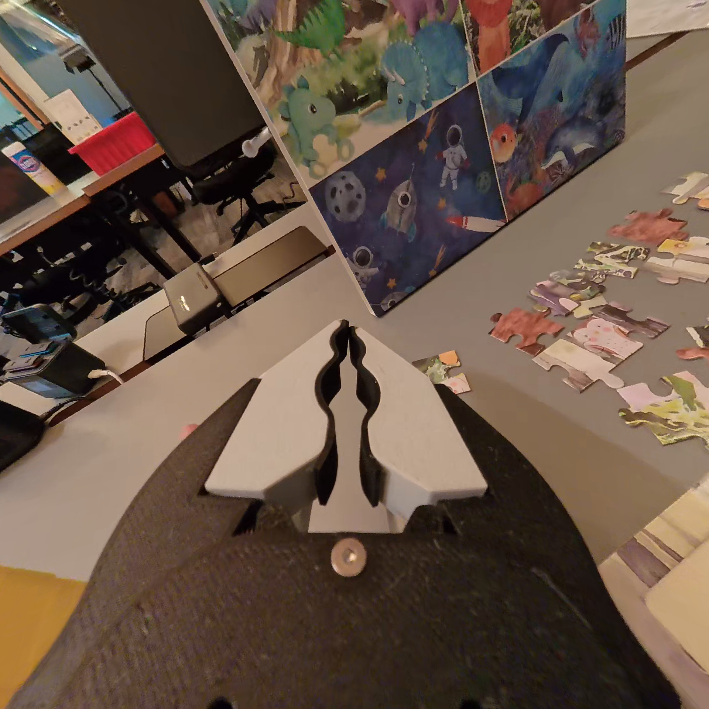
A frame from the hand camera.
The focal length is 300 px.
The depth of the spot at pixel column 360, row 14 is 0.177 meters.
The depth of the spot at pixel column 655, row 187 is 0.238 meters.
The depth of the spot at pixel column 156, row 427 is 0.270 meters.
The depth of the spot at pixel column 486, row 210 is 0.257 meters.
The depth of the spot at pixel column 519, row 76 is 0.227 meters.
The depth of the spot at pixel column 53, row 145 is 2.148 meters.
